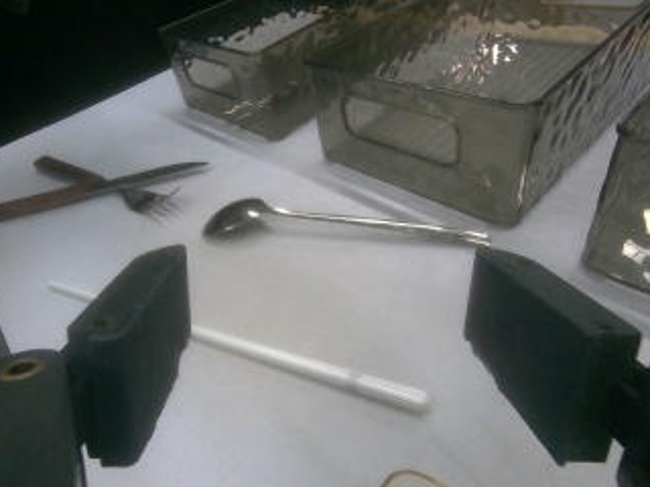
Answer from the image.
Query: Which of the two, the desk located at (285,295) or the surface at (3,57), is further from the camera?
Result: the surface at (3,57)
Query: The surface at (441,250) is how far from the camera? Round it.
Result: 10 inches
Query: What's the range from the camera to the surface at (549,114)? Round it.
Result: 9 inches
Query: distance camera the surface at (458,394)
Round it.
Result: 8 inches
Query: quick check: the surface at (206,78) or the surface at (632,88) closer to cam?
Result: the surface at (632,88)
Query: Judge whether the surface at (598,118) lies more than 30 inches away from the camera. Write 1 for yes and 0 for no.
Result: 0
